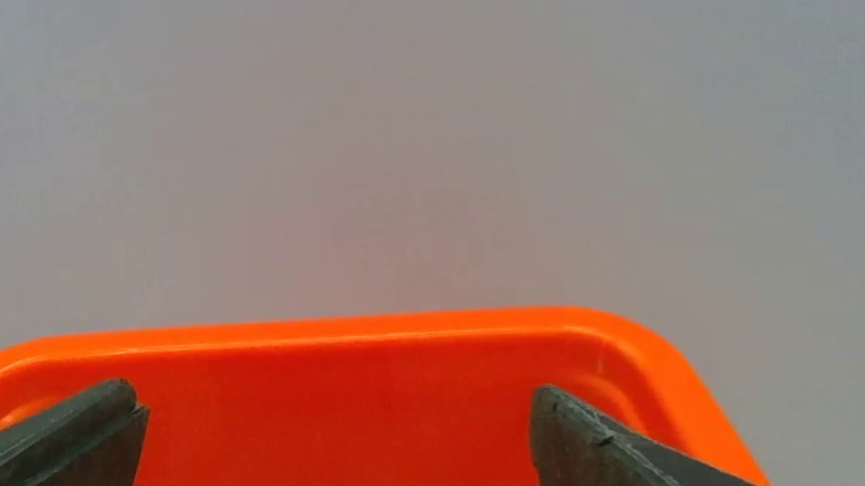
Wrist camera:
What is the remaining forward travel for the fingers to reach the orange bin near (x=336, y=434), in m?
0.068 meters

